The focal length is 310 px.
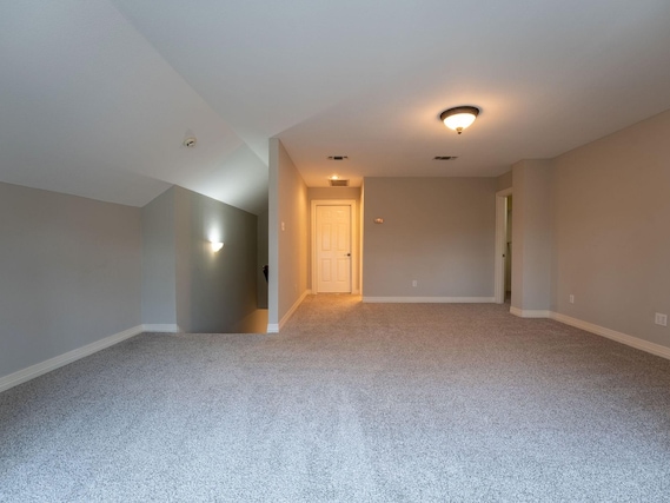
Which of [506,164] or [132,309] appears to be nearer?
[132,309]

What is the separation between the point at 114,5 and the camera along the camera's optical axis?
5.85 feet

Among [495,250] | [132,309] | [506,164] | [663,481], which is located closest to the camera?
[663,481]

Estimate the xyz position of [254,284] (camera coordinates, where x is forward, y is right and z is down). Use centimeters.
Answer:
(788, -201, 83)

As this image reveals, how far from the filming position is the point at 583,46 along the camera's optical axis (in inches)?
82.2

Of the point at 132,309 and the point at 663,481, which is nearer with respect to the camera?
the point at 663,481

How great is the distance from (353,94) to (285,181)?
70.0 inches

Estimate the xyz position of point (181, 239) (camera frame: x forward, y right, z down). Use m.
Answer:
(4.15, -2.01, -0.15)

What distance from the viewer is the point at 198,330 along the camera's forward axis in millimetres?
4707

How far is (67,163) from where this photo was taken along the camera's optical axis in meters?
2.65

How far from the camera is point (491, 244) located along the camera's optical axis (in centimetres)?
593

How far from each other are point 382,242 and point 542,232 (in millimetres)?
2591

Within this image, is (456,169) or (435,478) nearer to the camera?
(435,478)

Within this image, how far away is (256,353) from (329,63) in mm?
2632

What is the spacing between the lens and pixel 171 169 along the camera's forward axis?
363cm

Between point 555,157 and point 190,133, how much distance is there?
4.90 metres

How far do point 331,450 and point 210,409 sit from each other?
896 mm

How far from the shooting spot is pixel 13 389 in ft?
7.80

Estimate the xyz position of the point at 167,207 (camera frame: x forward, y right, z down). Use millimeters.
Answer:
(3972, -2105, -549)

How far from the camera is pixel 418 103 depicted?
2.92 m

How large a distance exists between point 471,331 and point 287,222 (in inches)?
111

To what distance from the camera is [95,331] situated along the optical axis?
3285mm

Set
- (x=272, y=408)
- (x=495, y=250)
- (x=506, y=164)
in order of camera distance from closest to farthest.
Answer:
(x=272, y=408)
(x=506, y=164)
(x=495, y=250)
